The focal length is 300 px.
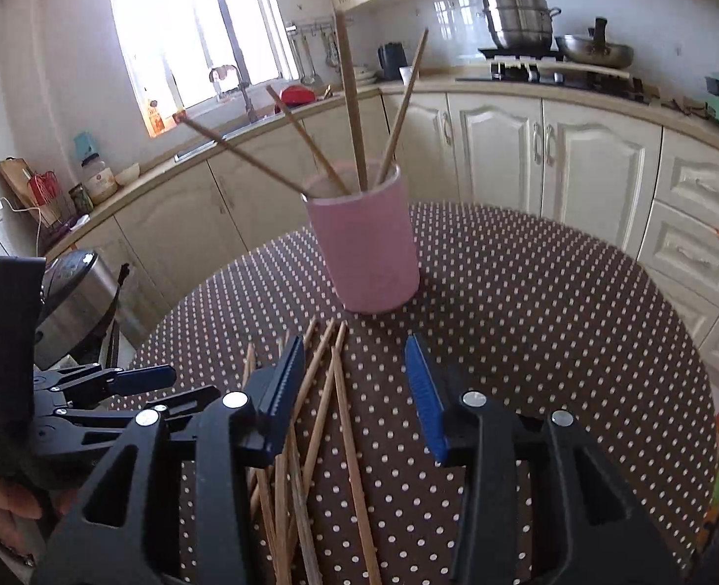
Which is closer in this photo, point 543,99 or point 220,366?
point 220,366

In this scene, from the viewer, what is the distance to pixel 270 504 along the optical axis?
148 millimetres

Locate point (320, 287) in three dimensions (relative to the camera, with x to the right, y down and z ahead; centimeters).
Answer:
(-3.9, -0.5, 30.5)

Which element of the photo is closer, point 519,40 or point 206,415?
point 206,415

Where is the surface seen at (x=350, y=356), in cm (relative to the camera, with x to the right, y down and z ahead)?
(-0.7, 4.9, 23.3)

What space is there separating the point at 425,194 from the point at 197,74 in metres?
1.438

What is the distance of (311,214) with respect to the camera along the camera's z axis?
0.704 ft

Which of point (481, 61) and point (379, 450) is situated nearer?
point (379, 450)

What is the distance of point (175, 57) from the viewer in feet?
3.450

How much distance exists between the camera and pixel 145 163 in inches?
46.40

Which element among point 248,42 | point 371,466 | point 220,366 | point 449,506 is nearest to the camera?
point 449,506

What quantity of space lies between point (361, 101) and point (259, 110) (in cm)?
64.1

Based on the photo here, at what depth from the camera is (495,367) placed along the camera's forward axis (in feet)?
0.635

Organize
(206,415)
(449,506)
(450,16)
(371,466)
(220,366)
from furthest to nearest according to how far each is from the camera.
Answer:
(450,16), (220,366), (371,466), (449,506), (206,415)

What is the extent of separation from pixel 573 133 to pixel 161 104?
6.108 ft

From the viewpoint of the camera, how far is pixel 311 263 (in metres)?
0.340

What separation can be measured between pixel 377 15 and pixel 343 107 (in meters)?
1.100

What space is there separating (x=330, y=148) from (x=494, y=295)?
1.179 m

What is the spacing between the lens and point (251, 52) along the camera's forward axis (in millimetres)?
1294

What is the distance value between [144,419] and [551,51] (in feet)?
4.467

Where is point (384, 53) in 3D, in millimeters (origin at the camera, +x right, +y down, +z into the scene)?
(147, -1326, 1316)

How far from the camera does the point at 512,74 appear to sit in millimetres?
809

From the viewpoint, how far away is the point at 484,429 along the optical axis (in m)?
0.068
